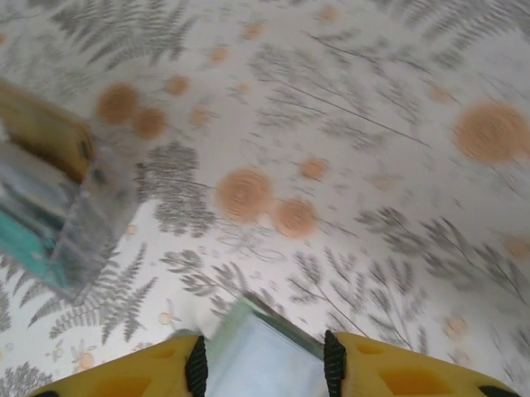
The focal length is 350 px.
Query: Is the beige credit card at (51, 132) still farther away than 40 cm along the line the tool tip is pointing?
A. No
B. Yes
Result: A
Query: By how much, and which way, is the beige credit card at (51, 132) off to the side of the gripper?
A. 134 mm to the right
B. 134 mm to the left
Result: B
